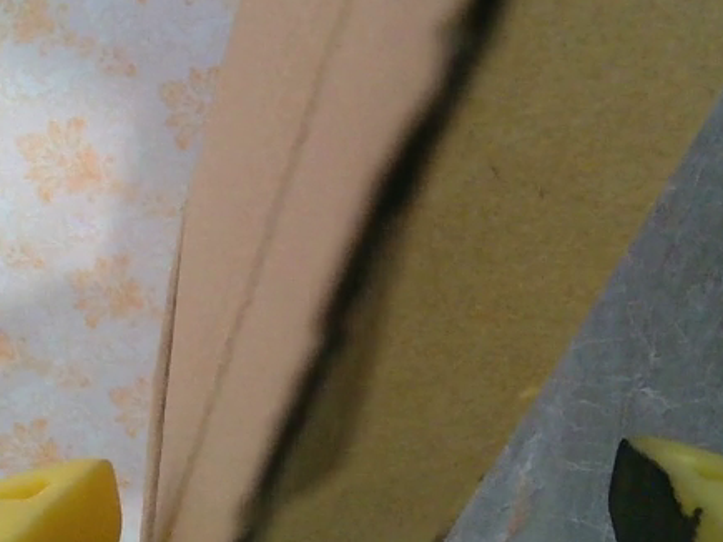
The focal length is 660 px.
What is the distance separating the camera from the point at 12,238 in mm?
424

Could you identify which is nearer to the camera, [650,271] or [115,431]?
[650,271]

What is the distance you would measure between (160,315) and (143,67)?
17.2cm

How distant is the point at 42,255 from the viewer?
43.2 cm

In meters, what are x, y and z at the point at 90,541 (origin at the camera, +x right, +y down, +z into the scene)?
(-0.038, 0.037, 0.092)

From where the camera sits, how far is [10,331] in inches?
17.61

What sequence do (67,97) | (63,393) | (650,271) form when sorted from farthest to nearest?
(63,393) > (67,97) > (650,271)

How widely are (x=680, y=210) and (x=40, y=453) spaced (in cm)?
45.8

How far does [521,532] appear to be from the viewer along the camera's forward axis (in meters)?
0.261

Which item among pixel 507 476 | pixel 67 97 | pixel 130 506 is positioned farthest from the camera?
pixel 130 506

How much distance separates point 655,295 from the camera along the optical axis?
0.816 feet

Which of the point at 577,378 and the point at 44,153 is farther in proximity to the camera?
the point at 44,153

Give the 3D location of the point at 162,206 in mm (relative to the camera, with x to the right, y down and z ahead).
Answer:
(-135, -43, 439)

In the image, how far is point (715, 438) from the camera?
207 mm

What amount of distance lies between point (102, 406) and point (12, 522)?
44.0 cm

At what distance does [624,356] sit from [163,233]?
311 mm

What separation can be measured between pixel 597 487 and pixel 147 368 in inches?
13.44

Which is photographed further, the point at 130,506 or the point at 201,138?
the point at 130,506

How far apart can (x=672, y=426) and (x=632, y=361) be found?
3.1cm

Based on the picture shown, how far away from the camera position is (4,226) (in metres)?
0.420

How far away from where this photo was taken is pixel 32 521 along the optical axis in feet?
0.252

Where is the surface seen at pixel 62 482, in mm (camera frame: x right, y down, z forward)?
(-39, 28, 86)

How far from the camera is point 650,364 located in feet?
0.783
